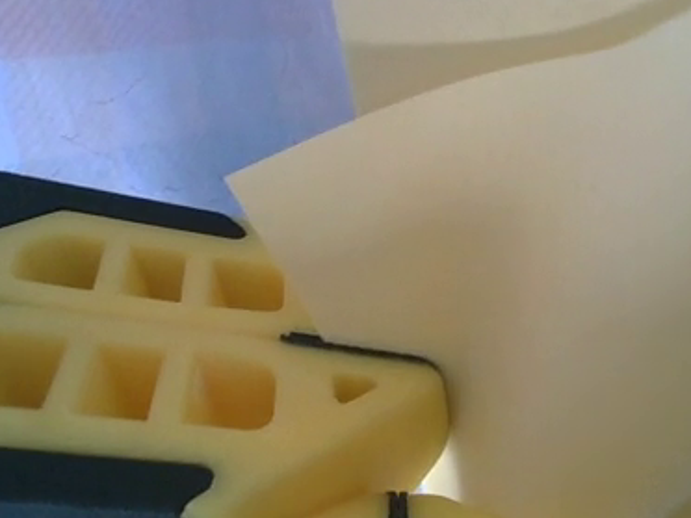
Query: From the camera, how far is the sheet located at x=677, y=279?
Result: The depth is 6.8 cm.
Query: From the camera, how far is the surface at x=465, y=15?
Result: It's 8.3 cm away.
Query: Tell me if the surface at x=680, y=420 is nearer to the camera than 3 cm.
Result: no
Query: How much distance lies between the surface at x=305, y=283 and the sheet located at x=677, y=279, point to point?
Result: I'd say 4.2 cm.
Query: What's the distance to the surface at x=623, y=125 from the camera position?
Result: I'd estimate 6.9 cm.
